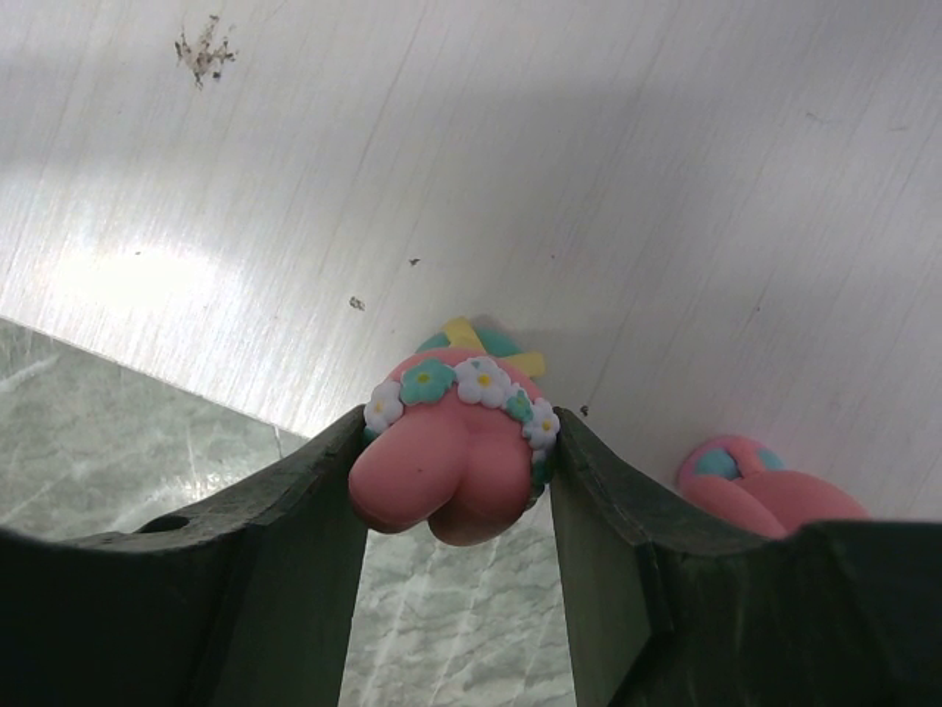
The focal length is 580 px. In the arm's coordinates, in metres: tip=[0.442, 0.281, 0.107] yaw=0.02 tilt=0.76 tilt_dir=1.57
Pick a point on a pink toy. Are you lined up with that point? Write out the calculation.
Pink toy: pixel (462, 427)
Going straight down, the gripper lands at: (461, 422)
Offset right in the image ≈ 0.001 m
Offset up in the image ≈ 0.007 m
Image right, in the arm's axes = (cos(yaw), sin(yaw)) = (cos(0.02), sin(0.02)) = (1.000, 0.020)
Image up, in the arm's axes = (-sin(yaw), cos(yaw)) = (-0.020, 1.000)
Move = offset right × image right + offset up × image up = 0.001 × (1.000, 0.020) + 0.007 × (-0.020, 1.000) = (0.001, 0.007) m
Goal = tip + move = (0.442, 0.281) + (0.001, 0.007) = (0.443, 0.288) m
Distance to move = √(0.001² + 0.007²) = 0.007 m
Lined up (within 0.02 m)? 0.007 < 0.02, so yes
